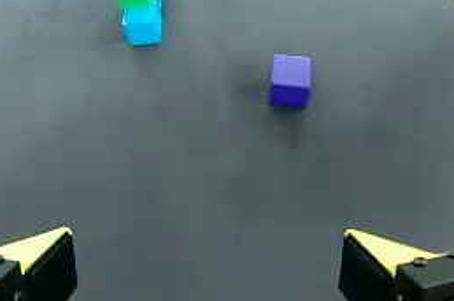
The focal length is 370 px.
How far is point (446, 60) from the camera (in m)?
0.303
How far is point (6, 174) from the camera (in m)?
0.291
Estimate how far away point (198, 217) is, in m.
0.258
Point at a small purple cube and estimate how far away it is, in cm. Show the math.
Pixel: (291, 70)
Edges: (289, 105), (293, 56)
Apparent size = √((293 - 289)² + (105 - 56)²) = 49 px
Actual size ≈ 3.9 cm
Depth = focal length · actual size / apparent size = 370 · 3.9 / 49 = 29.4 cm
